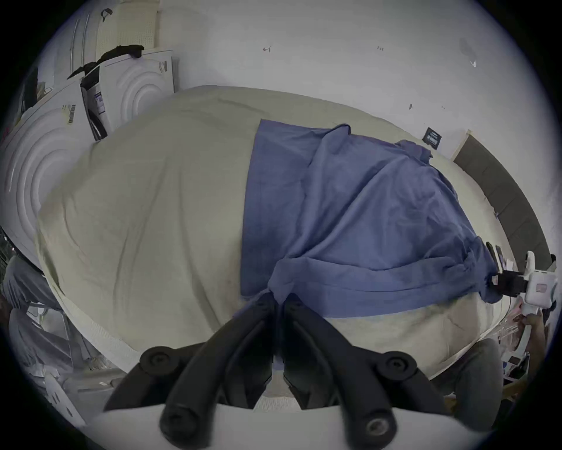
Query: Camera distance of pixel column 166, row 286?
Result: 131 millimetres.
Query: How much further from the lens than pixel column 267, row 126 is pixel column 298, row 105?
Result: 195 millimetres.
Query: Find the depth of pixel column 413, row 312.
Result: 142 millimetres.
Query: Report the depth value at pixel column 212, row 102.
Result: 454 millimetres.
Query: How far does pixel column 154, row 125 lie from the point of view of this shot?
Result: 326 millimetres.
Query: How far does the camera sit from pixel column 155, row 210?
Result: 176 millimetres.
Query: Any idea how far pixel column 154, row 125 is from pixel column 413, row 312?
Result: 684 millimetres.
